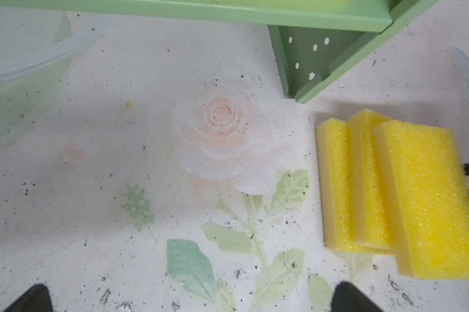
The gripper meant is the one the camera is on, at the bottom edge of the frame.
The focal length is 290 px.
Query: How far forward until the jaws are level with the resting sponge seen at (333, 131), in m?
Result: 0.192 m.
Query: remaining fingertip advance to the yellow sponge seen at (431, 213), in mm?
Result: 112 mm.
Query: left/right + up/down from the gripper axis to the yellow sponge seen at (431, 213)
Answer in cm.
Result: Right by 18.7 cm; down by 6.2 cm.
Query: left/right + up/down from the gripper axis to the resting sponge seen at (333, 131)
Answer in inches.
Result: Right by 5.5 in; down by 1.3 in.
